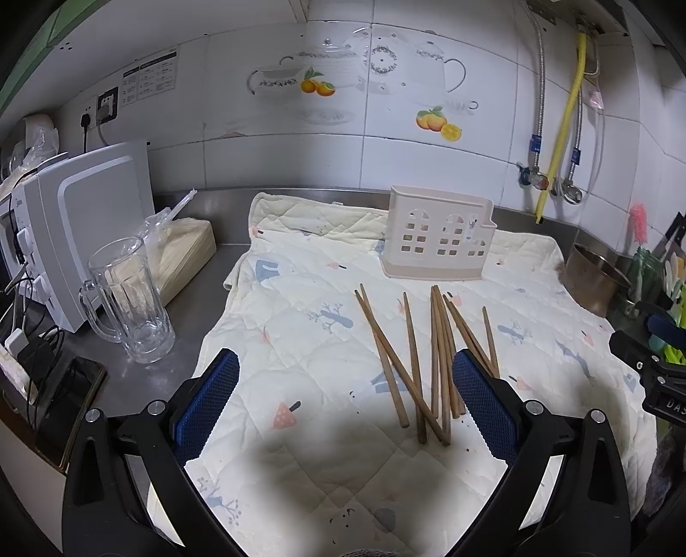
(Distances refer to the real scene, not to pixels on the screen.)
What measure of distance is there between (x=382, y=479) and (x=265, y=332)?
0.21 m

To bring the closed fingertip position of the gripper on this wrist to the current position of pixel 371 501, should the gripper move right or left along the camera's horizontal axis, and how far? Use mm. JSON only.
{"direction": "right", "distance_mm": 21}

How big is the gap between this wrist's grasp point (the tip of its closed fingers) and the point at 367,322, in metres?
0.21

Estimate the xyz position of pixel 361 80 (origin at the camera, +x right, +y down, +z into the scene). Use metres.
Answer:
(0.030, -0.370, 0.397)

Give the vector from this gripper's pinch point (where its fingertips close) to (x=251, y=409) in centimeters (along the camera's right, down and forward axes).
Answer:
(-8.9, 9.0, 8.5)

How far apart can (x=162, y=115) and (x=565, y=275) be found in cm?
97.0

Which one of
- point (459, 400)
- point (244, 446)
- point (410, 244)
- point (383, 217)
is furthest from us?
point (383, 217)

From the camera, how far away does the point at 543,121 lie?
378 mm

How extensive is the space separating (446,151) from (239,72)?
450 mm

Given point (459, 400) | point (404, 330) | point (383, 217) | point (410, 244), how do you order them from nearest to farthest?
point (459, 400) < point (404, 330) < point (410, 244) < point (383, 217)

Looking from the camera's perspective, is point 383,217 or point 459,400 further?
point 383,217

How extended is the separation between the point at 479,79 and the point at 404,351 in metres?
0.55

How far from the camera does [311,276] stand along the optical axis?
16.53 inches

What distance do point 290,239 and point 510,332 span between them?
0.41m

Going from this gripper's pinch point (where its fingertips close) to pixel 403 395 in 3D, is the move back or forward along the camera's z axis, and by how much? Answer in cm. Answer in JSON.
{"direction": "forward", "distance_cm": 11.3}

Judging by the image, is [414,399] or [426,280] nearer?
[414,399]

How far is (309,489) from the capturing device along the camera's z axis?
0.16m

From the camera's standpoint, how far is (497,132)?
1.446ft

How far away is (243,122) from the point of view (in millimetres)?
430

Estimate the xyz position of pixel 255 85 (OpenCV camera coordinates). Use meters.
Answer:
(-0.174, -0.371, 0.390)

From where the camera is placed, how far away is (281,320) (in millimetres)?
330

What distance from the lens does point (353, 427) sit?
0.21 metres

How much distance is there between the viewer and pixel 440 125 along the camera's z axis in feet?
1.45

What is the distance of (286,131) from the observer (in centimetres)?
44.7

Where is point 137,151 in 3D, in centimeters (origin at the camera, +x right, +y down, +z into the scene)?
(-39.0, -23.6, 33.6)

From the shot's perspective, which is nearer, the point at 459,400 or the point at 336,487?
the point at 336,487

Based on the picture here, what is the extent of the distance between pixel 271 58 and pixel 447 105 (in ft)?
1.18
